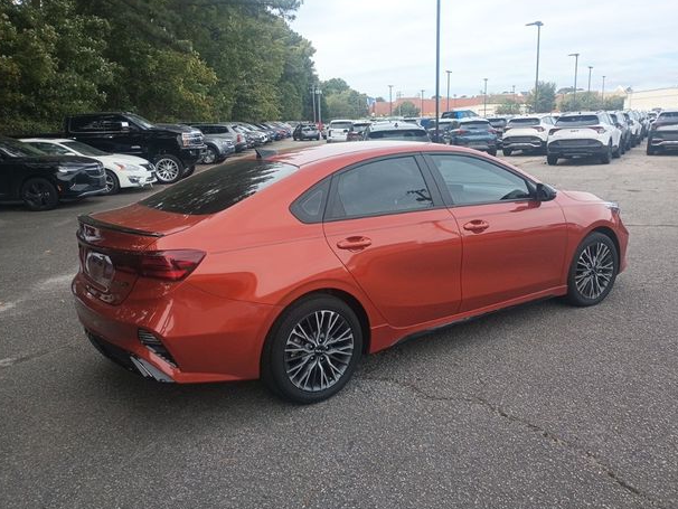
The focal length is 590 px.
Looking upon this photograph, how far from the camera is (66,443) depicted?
321 centimetres

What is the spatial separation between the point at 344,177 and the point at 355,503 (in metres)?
2.00

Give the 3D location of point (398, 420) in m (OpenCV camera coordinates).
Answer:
(0.34, 0.94, 3.37)

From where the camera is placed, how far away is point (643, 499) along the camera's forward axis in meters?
2.63

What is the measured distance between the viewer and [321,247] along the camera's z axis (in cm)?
351

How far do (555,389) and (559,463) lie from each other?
32.0 inches

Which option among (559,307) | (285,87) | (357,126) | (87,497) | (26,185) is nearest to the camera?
(87,497)

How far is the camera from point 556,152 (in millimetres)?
19405

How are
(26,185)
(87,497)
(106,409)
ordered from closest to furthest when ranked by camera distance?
1. (87,497)
2. (106,409)
3. (26,185)

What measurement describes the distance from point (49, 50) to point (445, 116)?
86.9 ft

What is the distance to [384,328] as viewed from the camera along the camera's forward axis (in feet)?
12.6

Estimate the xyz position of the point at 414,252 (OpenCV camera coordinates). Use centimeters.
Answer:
(50, -1, 388)

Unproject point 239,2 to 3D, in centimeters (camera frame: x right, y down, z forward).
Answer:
(-343, -872, 2056)

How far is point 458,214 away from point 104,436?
266 cm

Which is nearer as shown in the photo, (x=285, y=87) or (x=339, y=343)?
(x=339, y=343)

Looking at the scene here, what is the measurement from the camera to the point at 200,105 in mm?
30169

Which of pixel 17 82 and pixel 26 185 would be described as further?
pixel 17 82

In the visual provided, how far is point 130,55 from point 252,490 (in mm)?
25796

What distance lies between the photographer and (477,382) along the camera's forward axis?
381cm

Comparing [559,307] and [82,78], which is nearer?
[559,307]

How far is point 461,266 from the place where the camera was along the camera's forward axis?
163 inches

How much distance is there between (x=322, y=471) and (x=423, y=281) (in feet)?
4.96

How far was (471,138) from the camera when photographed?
22.7 meters
